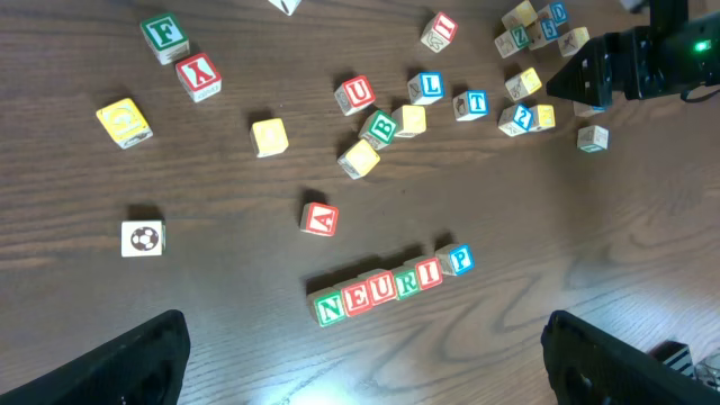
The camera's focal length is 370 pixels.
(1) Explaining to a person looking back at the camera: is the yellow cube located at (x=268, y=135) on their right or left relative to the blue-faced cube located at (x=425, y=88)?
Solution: right
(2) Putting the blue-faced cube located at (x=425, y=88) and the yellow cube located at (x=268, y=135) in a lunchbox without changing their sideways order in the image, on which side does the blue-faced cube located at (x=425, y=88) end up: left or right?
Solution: right
